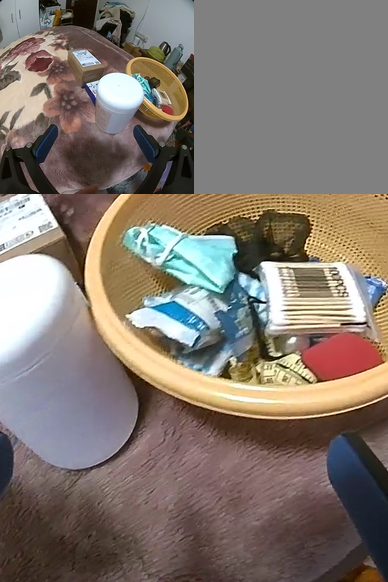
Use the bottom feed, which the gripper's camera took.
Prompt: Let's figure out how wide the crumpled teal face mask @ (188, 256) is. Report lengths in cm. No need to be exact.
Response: 4 centimeters

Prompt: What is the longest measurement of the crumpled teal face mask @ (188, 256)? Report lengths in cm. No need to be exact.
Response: 9 centimeters

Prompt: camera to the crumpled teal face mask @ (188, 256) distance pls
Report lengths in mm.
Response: 279 millimeters

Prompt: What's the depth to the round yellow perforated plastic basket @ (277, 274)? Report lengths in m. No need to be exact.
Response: 0.27 meters

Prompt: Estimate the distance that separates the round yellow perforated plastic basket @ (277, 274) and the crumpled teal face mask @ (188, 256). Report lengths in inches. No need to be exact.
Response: 3 inches

